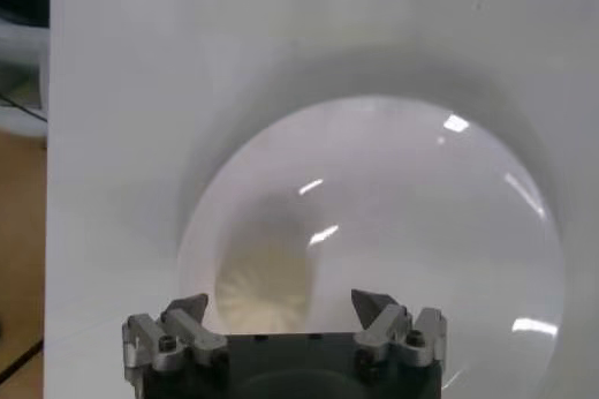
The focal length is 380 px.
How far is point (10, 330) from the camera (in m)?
1.095
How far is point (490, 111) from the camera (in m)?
0.319
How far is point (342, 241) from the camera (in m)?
0.325
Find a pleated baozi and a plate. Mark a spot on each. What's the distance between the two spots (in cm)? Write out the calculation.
Pleated baozi: pixel (263, 288), depth ≈ 32.1 cm
Plate: pixel (454, 231), depth ≈ 32.3 cm
Gap in the image plane ≈ 17.0 cm
Depth gap = 32.3 − 32.1 = 0.2 cm
Distance = √(gap in the image plane² + depth gap²) = √(17.0² + 0.2²) = 17.0 cm
